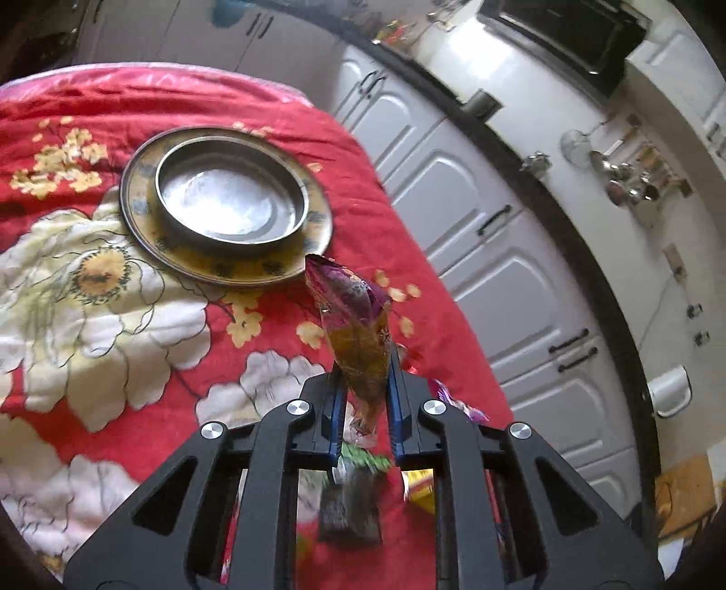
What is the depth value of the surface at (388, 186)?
95.4 centimeters

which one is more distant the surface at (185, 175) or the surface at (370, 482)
the surface at (185, 175)

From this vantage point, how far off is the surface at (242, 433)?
7.2 centimeters

